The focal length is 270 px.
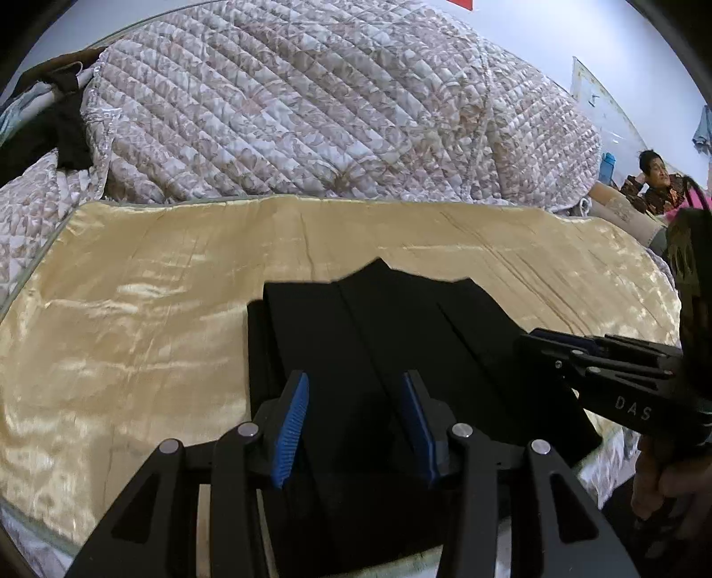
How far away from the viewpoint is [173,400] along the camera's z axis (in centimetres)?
14.5

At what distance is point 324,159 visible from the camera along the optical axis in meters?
0.427

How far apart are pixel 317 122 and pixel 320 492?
50.6 centimetres

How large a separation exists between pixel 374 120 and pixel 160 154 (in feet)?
1.250

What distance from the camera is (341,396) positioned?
0.139 metres

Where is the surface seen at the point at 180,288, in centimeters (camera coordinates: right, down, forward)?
(-17.4, -1.8, 23.8)

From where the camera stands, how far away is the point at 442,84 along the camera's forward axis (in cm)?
35.9

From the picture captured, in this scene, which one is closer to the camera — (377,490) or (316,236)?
(377,490)

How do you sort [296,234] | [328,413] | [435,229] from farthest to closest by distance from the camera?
[435,229] → [296,234] → [328,413]

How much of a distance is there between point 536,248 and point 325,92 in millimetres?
451

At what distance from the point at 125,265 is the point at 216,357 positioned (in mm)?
195

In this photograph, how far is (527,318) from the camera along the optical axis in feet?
0.786

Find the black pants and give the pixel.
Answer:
[382, 337]

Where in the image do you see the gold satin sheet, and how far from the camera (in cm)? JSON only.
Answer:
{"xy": [133, 320], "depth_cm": 19.3}

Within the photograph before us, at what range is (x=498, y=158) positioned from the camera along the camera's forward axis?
1.631 feet

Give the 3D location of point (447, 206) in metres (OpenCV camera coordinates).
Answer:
(0.177, -0.183, 0.459)

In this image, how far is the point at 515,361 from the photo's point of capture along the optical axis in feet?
0.538

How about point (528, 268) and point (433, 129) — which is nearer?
point (528, 268)

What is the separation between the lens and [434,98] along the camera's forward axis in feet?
1.237
